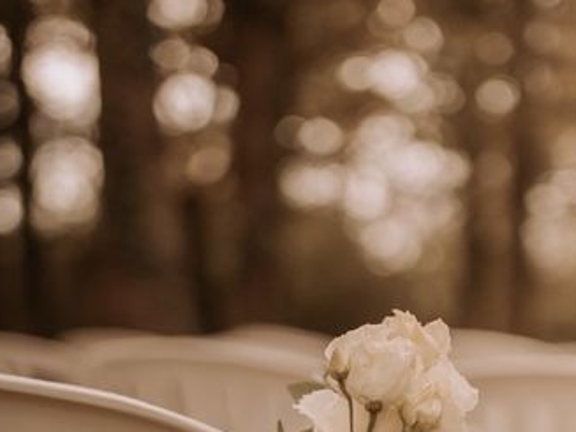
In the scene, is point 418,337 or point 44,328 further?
point 44,328

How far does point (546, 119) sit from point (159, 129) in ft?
15.5

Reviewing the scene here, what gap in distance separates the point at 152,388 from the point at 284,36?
20.5 feet

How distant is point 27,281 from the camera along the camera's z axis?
8.59 m

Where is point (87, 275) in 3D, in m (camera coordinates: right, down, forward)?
(-1.92, 0.58, 10.06)

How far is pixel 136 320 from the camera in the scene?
5.40 meters

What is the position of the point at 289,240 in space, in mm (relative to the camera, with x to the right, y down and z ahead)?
(21, 248, 10310)

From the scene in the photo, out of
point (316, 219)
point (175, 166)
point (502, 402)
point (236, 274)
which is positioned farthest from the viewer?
point (316, 219)

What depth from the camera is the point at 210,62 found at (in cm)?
843

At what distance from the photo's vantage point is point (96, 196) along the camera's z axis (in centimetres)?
948

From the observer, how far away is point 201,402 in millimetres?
1900

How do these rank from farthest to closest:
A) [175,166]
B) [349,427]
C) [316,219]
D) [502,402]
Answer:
1. [316,219]
2. [175,166]
3. [502,402]
4. [349,427]

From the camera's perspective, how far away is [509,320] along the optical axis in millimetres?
8419

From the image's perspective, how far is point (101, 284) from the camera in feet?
18.4

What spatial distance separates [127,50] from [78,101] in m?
3.62

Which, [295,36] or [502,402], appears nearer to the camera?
[502,402]

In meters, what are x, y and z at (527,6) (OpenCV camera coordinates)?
(1.91, -1.67, 8.17)

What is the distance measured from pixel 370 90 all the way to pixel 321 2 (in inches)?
36.1

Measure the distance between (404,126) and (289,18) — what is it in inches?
65.4

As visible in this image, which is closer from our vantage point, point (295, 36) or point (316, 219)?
point (295, 36)

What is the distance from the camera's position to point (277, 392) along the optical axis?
185cm

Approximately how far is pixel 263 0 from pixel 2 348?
5.13 meters

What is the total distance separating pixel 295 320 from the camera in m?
11.8
